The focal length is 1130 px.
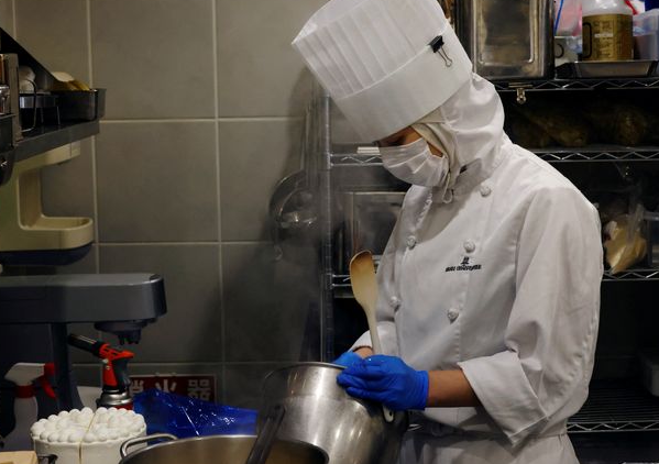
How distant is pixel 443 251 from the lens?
6.68 feet

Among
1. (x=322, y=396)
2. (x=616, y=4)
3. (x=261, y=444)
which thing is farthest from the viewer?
(x=616, y=4)

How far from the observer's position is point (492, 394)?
1.87 meters

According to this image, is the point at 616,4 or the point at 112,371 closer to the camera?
the point at 112,371

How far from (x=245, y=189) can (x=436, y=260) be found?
4.05 feet

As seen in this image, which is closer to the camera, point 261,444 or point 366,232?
point 261,444

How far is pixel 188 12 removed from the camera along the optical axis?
3.13 metres

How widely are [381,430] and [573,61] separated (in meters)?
1.35

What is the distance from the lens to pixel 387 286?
2204mm

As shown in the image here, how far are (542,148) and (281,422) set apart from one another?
1465 millimetres

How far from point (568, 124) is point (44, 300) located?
135 cm

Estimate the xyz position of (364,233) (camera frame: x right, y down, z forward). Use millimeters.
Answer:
(86, 4, 2738)

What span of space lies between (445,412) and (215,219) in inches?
53.6

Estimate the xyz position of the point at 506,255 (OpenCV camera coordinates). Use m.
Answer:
(0.30, 0.04, 1.93)

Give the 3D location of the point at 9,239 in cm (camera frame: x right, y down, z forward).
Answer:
(-84, 2, 294)

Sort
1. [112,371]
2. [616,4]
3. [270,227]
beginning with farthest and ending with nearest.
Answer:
[270,227], [616,4], [112,371]

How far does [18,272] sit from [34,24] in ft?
2.29

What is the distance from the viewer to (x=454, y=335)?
1989 mm

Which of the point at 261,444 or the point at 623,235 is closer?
the point at 261,444

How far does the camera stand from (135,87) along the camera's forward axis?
3155 mm

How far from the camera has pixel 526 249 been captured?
1.89 meters

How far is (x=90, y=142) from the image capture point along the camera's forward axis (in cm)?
316

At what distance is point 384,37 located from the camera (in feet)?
6.37
